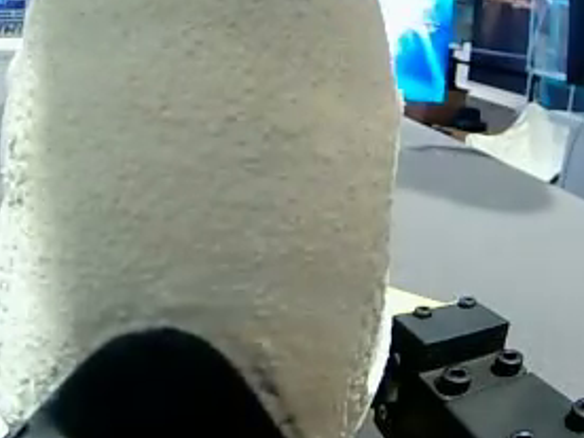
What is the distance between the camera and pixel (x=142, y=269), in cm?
From the viewpoint of this photo, pixel (x=142, y=269) is 6.2 centimeters away.
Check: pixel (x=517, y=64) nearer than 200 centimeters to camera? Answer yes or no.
No.
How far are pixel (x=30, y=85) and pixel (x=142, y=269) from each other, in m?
Going straight from pixel (x=30, y=85) to pixel (x=142, y=269) covers 0.035 meters.
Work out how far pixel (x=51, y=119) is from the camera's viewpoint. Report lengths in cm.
The depth of pixel (x=51, y=119) is 6.0 centimeters.
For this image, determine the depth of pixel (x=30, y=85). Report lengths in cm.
From the viewpoint of this photo, pixel (x=30, y=85) is 6.1 centimeters away.
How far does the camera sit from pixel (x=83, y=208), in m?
From where the picture was taken, pixel (x=83, y=208) is about 0.061 meters away.
